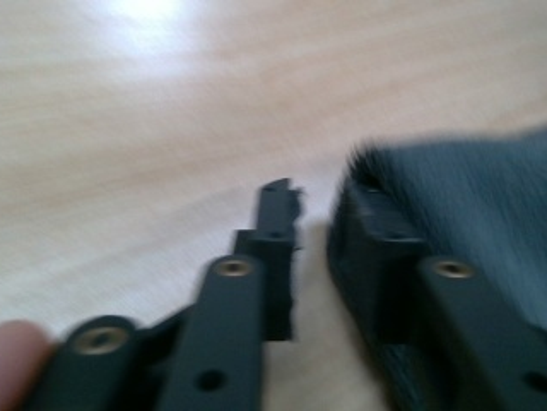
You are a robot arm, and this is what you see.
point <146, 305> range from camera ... 10.1cm.
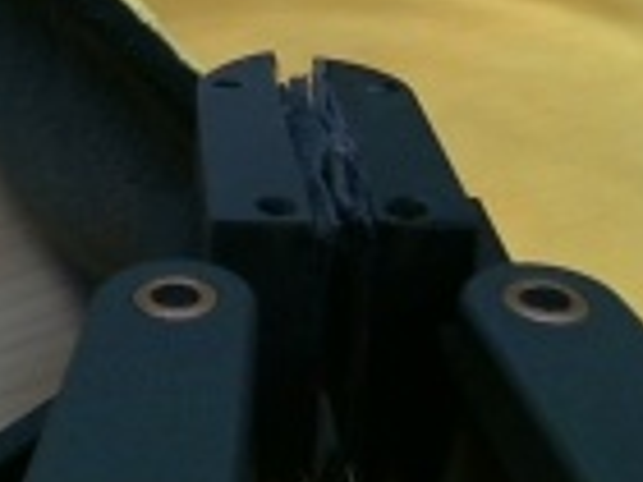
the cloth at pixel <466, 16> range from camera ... 33.7cm.
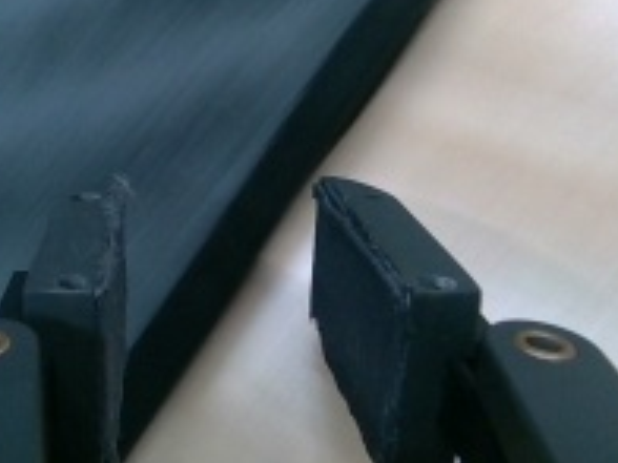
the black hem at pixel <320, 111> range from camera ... 13.9cm.
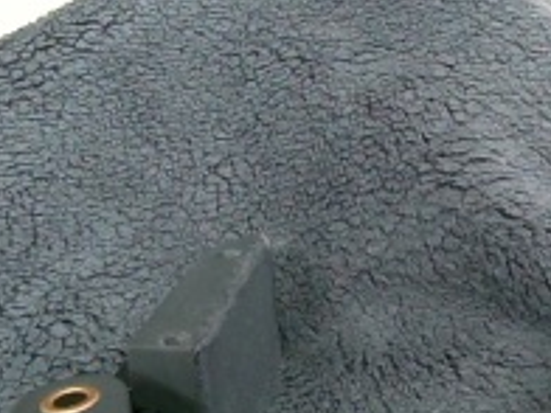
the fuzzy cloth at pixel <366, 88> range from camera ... 13.3cm.
